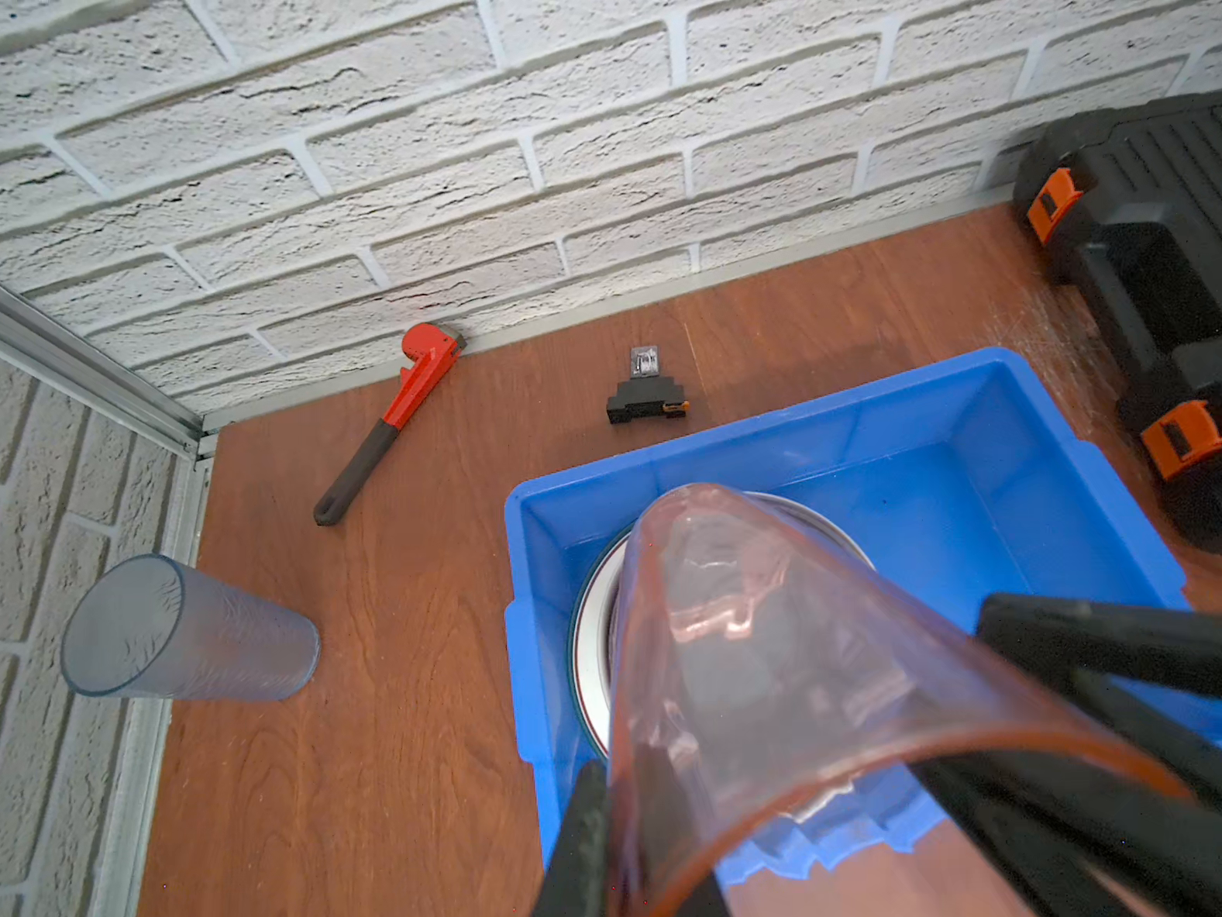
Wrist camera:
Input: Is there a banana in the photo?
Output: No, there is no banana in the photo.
Input: How broad is the grey-blue tumbler at pixel (180, 637)? Reply in plain English.
Output: Around 8.5cm across.
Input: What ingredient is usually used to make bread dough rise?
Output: Yeast
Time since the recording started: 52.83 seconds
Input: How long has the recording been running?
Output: The recording has been running for 52.83 seconds.
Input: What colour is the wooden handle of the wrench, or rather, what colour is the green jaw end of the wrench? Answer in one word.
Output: Red
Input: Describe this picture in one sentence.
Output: A black gripper holds a clear, orange-tinted cup over a blue bin with a plate in it, on a wooden surface with a pipe wrench, a tumbler and a black case nearby.
